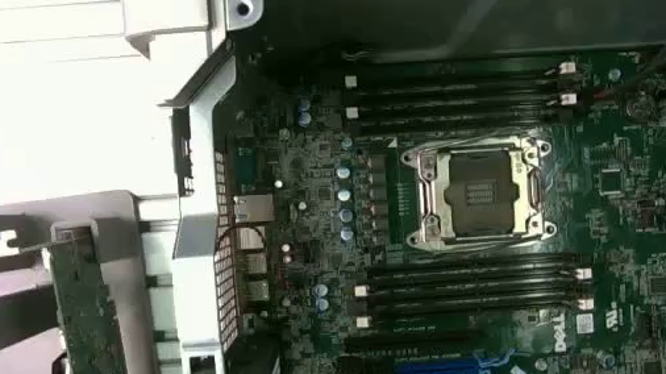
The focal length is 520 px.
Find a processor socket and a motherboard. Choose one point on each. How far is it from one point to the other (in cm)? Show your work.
Processor socket: at (479, 183), depth ≈ 35.4 cm
Motherboard: at (467, 224), depth ≈ 35.5 cm
Difference across the image ≈ 2.9 cm
Depth difference = 35.5 - 35.4 = 0.1 cm
Straight-line distance = √(difference across the image² + depth difference²) = √(2.9² + 0.1²) = 2.9 cm
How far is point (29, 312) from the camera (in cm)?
33.4
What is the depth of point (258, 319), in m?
0.352
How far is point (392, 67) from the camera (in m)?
0.354
